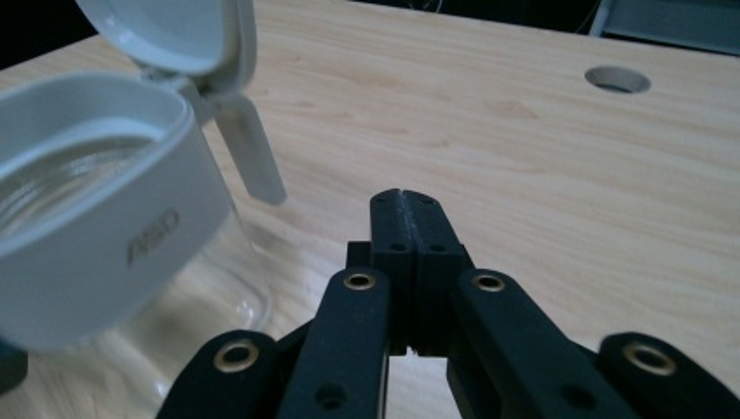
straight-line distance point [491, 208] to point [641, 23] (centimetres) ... 154
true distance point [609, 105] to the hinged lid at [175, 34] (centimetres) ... 30
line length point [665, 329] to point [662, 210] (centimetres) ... 8
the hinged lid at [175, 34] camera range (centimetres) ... 14
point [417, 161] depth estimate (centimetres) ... 25
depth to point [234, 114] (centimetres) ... 16
